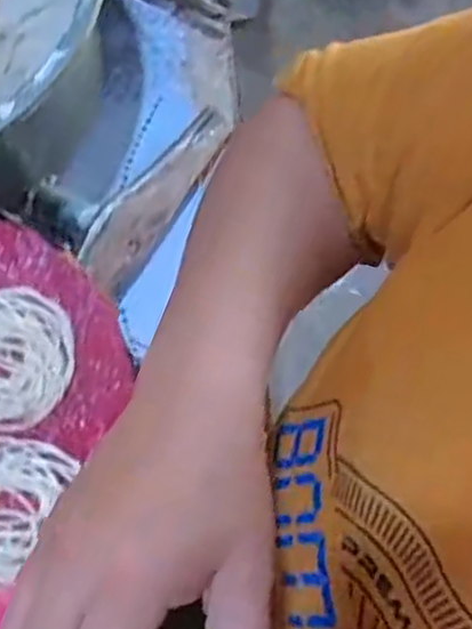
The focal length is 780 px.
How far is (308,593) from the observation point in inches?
12.80

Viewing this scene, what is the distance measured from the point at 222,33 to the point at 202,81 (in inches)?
2.07

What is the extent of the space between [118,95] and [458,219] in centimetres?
56.1

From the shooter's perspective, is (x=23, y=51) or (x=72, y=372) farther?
(x=23, y=51)

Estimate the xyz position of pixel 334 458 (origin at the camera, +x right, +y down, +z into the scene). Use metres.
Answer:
(0.040, 0.058, 0.319)

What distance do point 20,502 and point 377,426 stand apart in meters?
0.190

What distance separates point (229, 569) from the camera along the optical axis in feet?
0.842

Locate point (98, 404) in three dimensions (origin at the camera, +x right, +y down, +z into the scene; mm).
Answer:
(-71, 47, 408)

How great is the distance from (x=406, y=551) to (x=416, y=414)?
48 mm

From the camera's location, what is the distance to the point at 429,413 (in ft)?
0.930

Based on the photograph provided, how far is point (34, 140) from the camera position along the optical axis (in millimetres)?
703

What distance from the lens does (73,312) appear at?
16.65 inches

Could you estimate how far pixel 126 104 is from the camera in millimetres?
776

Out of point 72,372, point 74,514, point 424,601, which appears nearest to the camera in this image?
point 74,514

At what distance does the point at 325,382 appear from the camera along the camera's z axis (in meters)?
0.348

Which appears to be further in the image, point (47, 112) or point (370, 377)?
point (47, 112)

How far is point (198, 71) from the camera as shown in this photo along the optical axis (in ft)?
2.520

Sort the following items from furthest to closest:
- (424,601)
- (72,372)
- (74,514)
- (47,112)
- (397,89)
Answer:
(47,112) → (72,372) → (397,89) → (424,601) → (74,514)

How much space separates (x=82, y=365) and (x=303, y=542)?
0.154 meters

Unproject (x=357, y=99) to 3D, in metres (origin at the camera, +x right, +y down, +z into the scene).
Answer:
(0.052, -0.093, 0.332)

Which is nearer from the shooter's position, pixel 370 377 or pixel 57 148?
pixel 370 377

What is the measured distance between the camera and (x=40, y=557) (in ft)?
0.800
